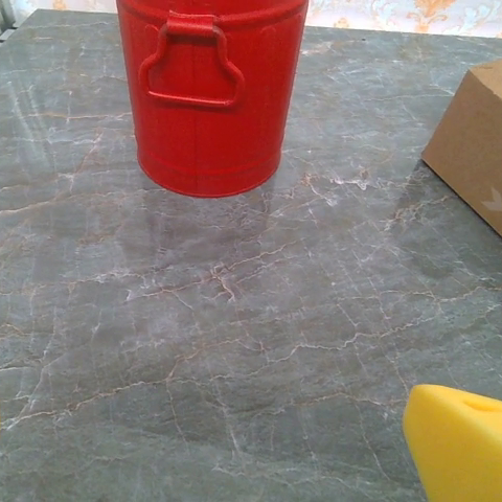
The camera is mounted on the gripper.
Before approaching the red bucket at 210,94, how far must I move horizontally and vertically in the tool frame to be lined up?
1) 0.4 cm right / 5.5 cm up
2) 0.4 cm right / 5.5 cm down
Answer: 1) 0.4 cm right / 5.5 cm up
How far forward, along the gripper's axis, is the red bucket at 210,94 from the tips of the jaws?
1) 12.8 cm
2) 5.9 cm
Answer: 1) 12.8 cm
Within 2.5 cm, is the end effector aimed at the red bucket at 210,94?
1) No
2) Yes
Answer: 1) No
